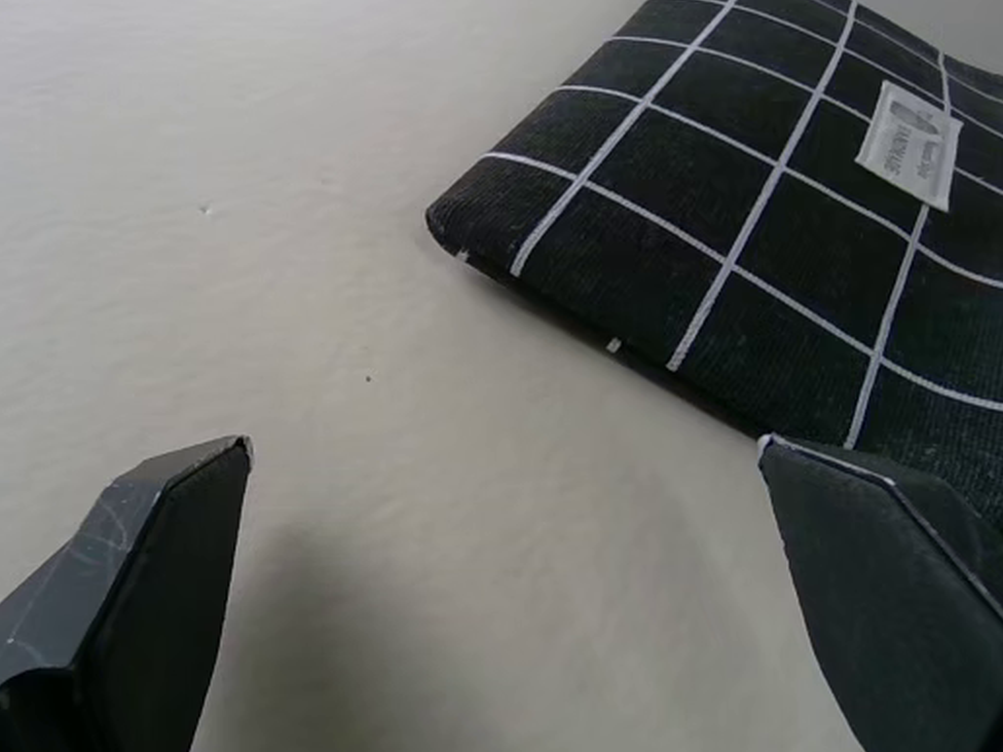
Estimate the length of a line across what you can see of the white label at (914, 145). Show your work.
Physical span ≈ 2.6 cm
Edges: (872, 124), (953, 165)
Apparent span = √((953 − 872)² + (165 − 124)²) = 91 px
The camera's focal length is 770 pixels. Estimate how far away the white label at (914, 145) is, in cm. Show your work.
Distance from the camera = focal length × physical span ÷ apparent span = 770 × 2.6 ÷ 91 = 22.0 cm
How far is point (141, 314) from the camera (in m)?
0.136
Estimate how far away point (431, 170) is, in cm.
18.1
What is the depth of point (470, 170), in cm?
16.8
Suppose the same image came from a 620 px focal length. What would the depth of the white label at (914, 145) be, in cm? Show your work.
Distance from the camera = focal length × physical span ÷ apparent span = 620 × 2.6 ÷ 91 = 17.7 cm
